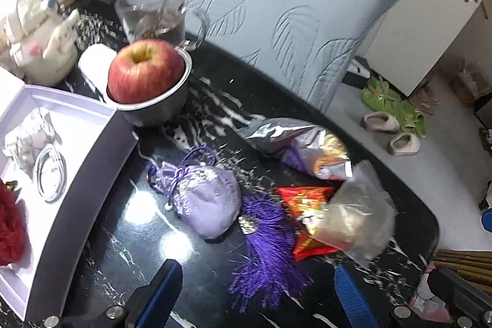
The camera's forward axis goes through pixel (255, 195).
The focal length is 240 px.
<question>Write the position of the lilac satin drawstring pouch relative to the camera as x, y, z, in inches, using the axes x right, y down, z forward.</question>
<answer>(-1.7, -0.2, 7.5)</answer>
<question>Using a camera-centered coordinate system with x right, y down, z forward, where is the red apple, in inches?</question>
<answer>(-3.9, -4.5, 7.0)</answer>
